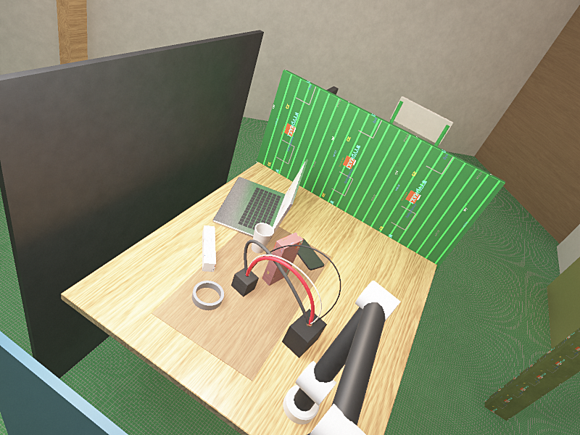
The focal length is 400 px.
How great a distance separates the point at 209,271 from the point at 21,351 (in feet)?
1.813

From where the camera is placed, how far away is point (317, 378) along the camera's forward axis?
3.042ft

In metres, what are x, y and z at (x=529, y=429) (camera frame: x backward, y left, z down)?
(-2.103, -1.272, 1.126)

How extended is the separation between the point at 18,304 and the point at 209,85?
131.8cm

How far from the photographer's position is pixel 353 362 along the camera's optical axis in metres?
0.757

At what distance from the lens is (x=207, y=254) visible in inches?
50.49

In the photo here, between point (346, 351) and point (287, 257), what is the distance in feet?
1.399

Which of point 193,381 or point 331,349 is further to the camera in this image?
point 193,381

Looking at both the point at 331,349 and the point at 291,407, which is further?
the point at 291,407

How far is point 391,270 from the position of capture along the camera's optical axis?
1.564 metres

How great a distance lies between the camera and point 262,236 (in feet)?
4.423

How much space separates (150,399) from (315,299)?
882mm

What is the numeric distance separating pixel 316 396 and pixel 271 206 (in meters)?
0.850

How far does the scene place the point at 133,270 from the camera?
1.200 m

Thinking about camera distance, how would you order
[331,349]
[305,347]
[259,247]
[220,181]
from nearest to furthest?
[331,349] → [305,347] → [259,247] → [220,181]

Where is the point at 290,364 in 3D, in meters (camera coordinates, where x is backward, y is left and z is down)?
(-1.123, -0.001, 0.416)

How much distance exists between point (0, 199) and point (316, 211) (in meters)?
1.789

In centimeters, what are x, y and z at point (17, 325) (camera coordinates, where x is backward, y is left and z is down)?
(-171.5, 118.1, 46.6)

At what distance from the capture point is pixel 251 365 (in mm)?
1082

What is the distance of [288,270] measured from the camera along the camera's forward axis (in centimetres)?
135.0

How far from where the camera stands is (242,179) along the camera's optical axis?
1.702 m

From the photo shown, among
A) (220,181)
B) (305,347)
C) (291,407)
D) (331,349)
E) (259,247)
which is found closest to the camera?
(331,349)
